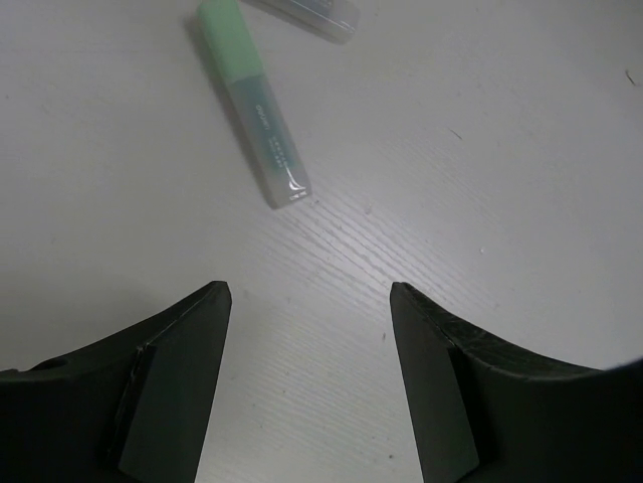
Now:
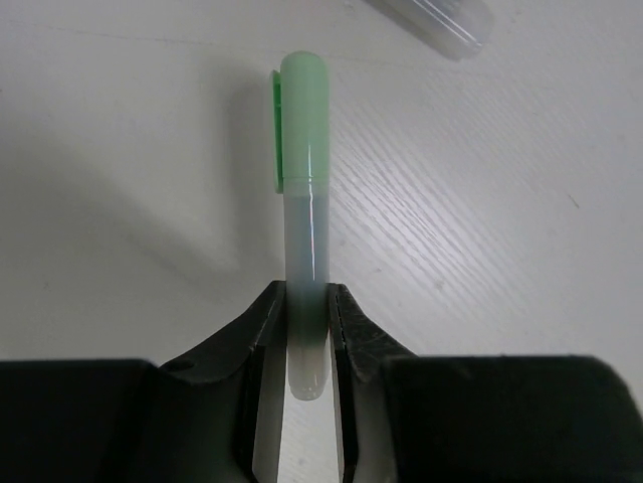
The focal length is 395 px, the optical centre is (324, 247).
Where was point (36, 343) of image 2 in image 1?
[48, 290]
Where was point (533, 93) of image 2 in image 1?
[404, 60]
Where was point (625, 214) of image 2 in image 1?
[499, 140]
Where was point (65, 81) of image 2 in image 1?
[55, 86]
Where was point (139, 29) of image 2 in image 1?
[106, 46]
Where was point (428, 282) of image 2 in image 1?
[359, 207]
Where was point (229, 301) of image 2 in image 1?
[203, 238]
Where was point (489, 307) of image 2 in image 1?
[413, 222]
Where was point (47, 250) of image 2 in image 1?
[51, 212]
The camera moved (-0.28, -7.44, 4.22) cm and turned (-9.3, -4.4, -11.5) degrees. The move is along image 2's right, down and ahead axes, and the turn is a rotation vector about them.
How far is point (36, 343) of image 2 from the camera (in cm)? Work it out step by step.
Match in image 1: (48, 290)
Lens distortion: small
With the camera's turn undone = (48, 290) rotated by (9.3, 4.4, 11.5) degrees = (93, 175)
Parallax in y = 175 - 343 = -168 px
Pixels from centre = 175 - 247 = -72 px
Depth = (focal length · move down - pixels from centre · move ahead) / parallax = (395 · (-7.44) - (-72) · 4.22) / (-168) = (-2938.8 - (-303.84)) / (-168) = -2634.96 / (-168) = 15.7 cm
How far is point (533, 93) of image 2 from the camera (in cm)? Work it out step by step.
Match in image 1: (404, 60)
Lens distortion: small
With the camera's turn undone = (404, 60) rotated by (9.3, 4.4, 11.5) degrees = (493, -5)
Parallax in y = -5 - 93 = -98 px
Pixels from centre = -5 - 247 = -252 px
Depth = (focal length · move down - pixels from centre · move ahead) / parallax = (395 · (-7.44) - (-252) · 4.22) / (-98) = (-2938.8 - (-1063.44)) / (-98) = -1875.36 / (-98) = 19.1 cm
